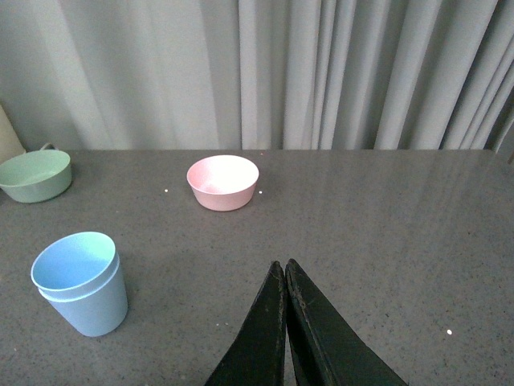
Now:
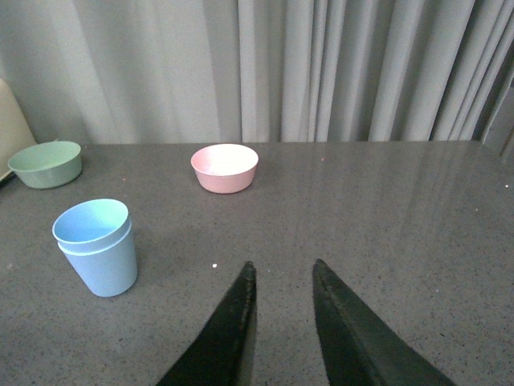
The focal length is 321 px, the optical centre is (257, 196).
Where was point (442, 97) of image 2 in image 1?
[454, 104]
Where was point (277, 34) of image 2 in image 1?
[280, 36]
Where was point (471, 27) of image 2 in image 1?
[491, 31]
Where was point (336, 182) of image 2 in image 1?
[340, 197]
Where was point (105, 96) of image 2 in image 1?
[97, 100]
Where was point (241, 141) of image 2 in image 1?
[240, 148]
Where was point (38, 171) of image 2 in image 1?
[25, 186]
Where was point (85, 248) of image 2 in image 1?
[68, 294]
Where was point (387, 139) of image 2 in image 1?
[395, 147]
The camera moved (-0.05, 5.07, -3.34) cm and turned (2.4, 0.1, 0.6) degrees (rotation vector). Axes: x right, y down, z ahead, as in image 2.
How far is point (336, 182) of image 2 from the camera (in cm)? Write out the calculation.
Same point in image 1: (340, 197)
Lens distortion: small
Corrected for the turn = (340, 197) rotated by (-2.4, -0.1, -0.6) degrees = (340, 210)
Shift in y = 210 - 182 = 28 px
Pixels from centre = 210 - 196 = 14 px
Depth = (focal length × move down - pixels from centre × move ahead) / shift = (321 × 5.07 - 14 × (-3.34)) / 28 = (1627.47 - (-46.76)) / 28 = 1674.23 / 28 = 59.8 cm
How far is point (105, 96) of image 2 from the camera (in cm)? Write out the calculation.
Same point in image 1: (97, 100)
Lens distortion: small
Corrected for the turn = (97, 100) rotated by (-2.4, -0.1, -0.6) degrees = (97, 116)
Shift in y = 116 - 96 = 20 px
Pixels from centre = 116 - 196 = -80 px
Depth = (focal length × move down - pixels from centre × move ahead) / shift = (321 × 5.07 - (-80) × (-3.34)) / 20 = (1627.47 - 267.2) / 20 = 1360.27 / 20 = 68.0 cm
